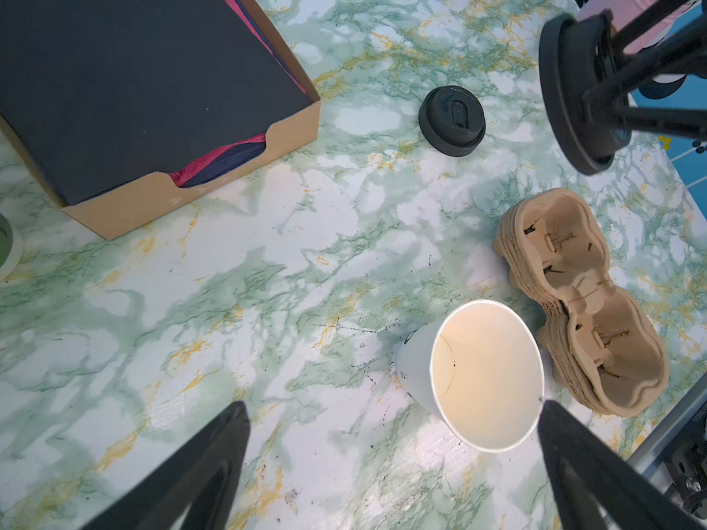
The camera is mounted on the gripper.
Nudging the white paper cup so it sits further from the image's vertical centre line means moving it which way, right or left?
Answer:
Right.
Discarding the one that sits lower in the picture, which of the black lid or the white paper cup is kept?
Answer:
The black lid.
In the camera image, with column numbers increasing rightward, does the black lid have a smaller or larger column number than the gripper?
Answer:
Larger.
